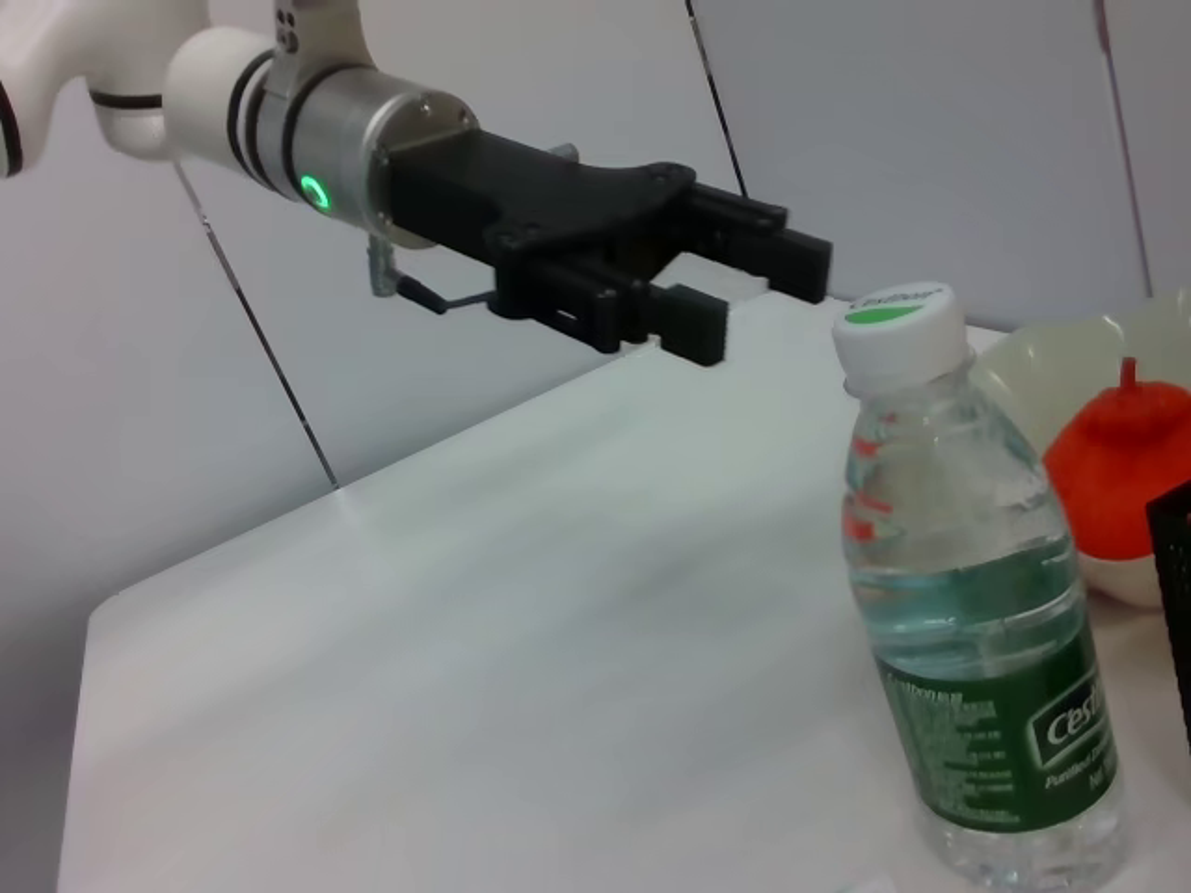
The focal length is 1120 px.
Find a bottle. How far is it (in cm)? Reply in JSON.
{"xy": [957, 538], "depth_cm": 29.4}
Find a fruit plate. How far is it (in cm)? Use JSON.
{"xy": [1044, 371], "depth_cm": 53.6}
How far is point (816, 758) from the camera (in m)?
0.414
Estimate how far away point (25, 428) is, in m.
0.795
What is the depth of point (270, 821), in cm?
49.7
